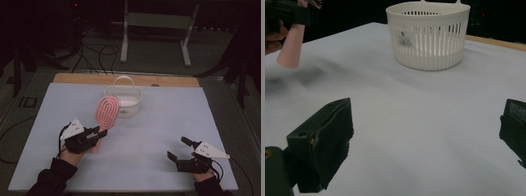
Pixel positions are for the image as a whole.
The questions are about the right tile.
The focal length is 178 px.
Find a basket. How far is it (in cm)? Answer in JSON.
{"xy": [427, 34], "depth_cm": 29.2}
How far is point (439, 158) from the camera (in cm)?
18.6
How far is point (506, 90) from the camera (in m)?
0.27
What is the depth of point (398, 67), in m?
0.36
